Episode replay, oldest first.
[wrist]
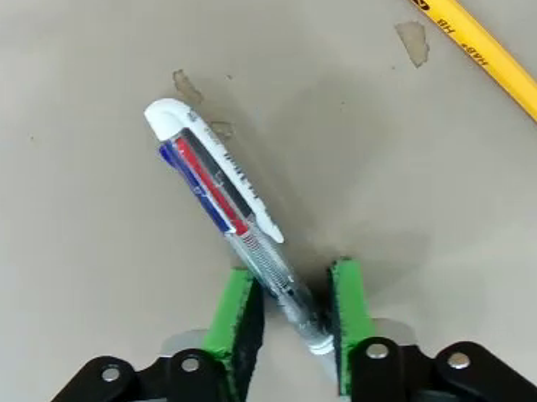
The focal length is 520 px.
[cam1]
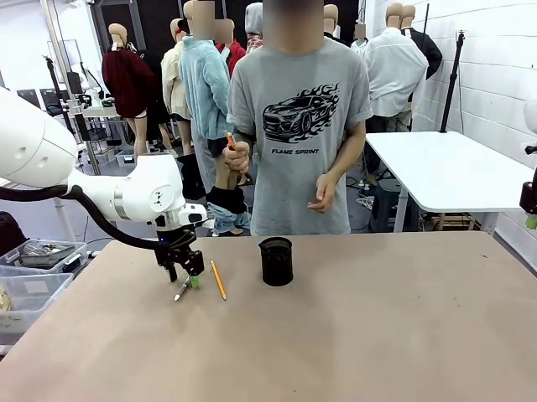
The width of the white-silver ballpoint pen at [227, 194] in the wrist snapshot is 13 mm.
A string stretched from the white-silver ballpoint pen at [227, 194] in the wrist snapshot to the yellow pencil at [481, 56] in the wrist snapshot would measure 74 mm.
